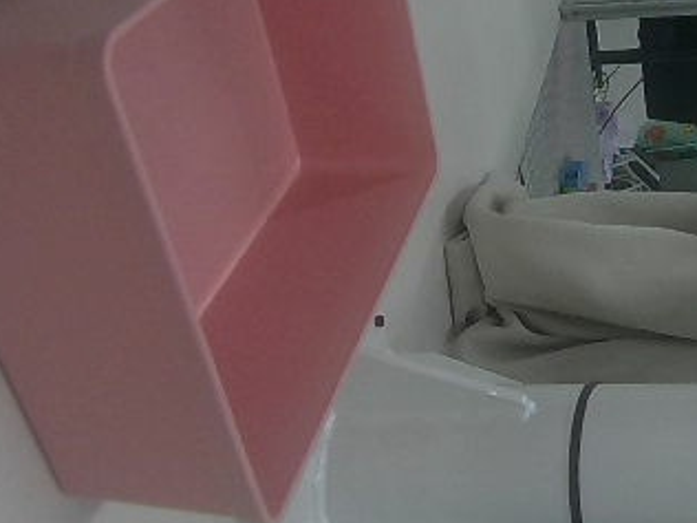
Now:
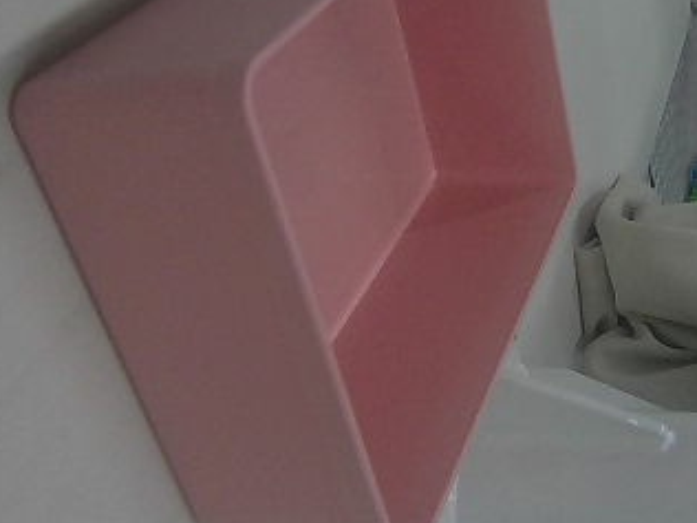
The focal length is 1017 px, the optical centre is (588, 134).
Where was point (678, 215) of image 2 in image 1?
[542, 207]
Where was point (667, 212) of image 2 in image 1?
[532, 205]
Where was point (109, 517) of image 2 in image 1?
out of view
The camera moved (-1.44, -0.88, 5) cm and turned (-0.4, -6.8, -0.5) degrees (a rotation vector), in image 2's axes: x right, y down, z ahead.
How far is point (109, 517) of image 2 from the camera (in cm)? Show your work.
In image 1: out of view, so can't triangulate
Depth ~ 38.8 cm
